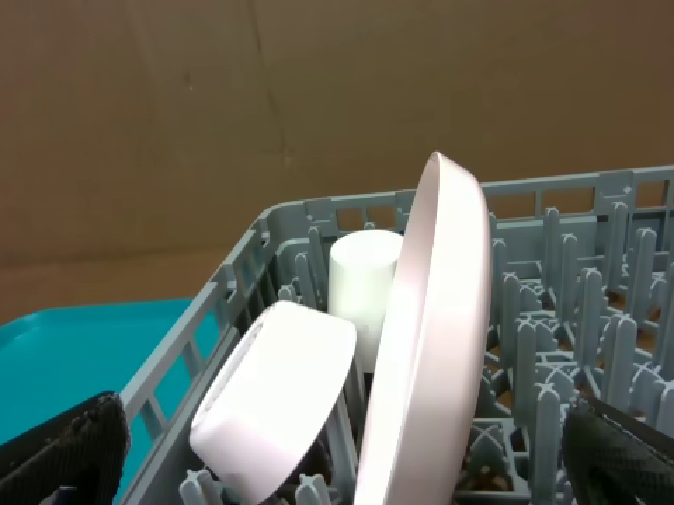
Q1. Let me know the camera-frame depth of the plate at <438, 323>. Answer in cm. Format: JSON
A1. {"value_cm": 12.4}

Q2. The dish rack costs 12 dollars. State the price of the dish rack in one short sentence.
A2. The dish rack costs 12 dollars.

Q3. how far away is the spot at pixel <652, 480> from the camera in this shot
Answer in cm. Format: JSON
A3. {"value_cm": 6.8}

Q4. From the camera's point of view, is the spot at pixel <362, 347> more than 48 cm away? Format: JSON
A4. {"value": false}

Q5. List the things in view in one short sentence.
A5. There is a grey dish rack, a pale pink dish, a white cylinder, a rounded white item, a teal object, a brown backdrop and two dark gripper fingers.

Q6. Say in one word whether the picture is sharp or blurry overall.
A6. Sharp

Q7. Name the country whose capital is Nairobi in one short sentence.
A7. Nairobi is the capital of Kenya.

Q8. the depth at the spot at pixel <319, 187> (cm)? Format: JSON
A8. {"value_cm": 60.3}

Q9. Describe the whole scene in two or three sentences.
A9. A grey plastic dish rack holds a pale pink plate-like dish standing on edge, with a white cylindrical item and a rounded white item beside it. A teal surface is visible to the left, and a plain brown surface fills the background. Dark gripper fingers show at the lower left and lower right edges.

